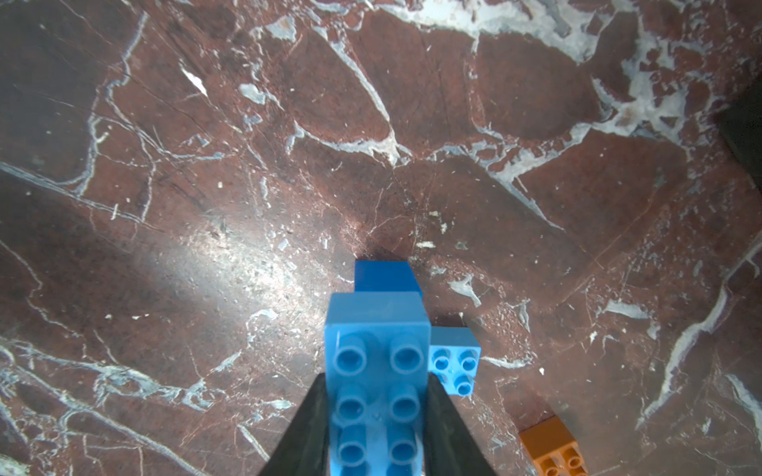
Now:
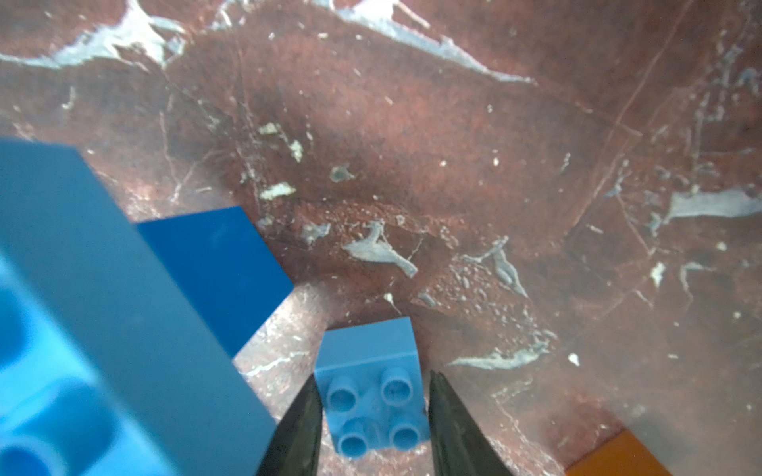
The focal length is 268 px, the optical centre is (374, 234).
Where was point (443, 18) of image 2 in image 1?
[534, 190]
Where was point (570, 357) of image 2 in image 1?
[540, 369]
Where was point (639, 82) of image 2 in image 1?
[609, 245]
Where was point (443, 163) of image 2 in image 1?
[511, 255]
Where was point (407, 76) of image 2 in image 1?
[509, 210]
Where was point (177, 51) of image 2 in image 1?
[404, 163]
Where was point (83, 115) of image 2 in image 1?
[340, 176]
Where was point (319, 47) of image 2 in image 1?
[473, 184]
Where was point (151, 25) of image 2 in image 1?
[396, 147]
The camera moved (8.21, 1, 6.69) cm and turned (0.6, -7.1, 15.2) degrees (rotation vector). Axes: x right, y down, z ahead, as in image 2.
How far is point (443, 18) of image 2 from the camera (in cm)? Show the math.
In image 1: (534, 190)
Lens distortion: small, but non-square pixels can throw off triangulation
Estimated depth ≈ 7.7 cm
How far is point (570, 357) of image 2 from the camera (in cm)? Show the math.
In image 1: (540, 369)
Lens distortion: small, but non-square pixels can throw off triangulation
Estimated depth ≈ 10.2 cm
